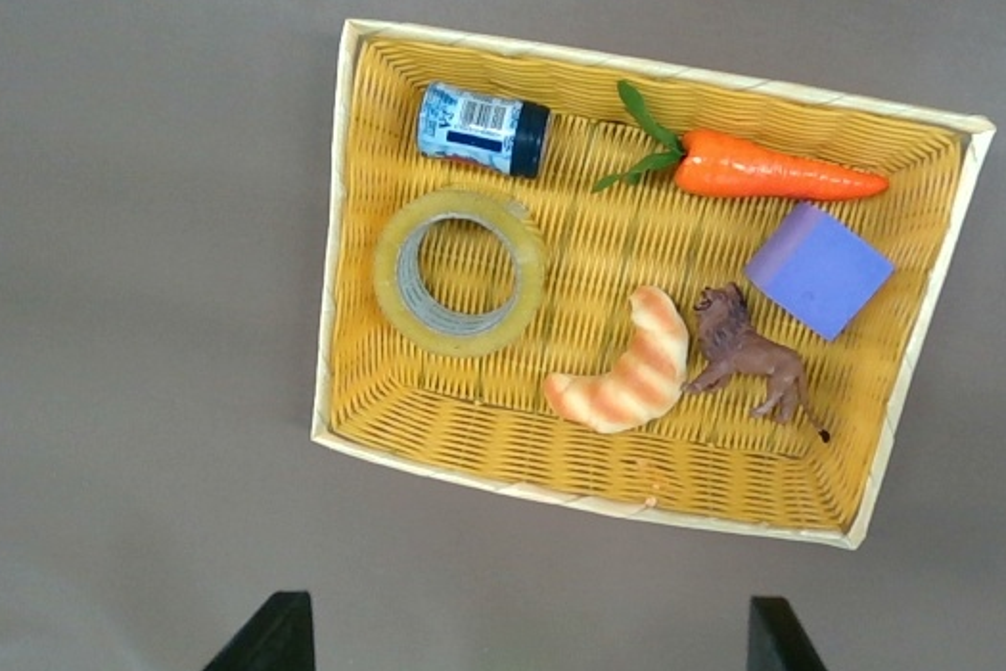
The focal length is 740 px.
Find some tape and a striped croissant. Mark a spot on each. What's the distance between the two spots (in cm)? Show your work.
Tape: at (449, 332), depth ≈ 50.1 cm
Striped croissant: at (635, 393), depth ≈ 51.0 cm
Gap in the image plane ≈ 13.3 cm
Depth gap = 51.0 - 50.1 = 0.9 cm
Distance = √(gap in the image plane² + depth gap²) = √(13.3² + 0.9²) = 13.3 cm
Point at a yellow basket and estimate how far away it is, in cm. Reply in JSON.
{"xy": [470, 422], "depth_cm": 54.4}
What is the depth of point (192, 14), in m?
0.497
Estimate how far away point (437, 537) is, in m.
0.599
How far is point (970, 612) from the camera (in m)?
0.590
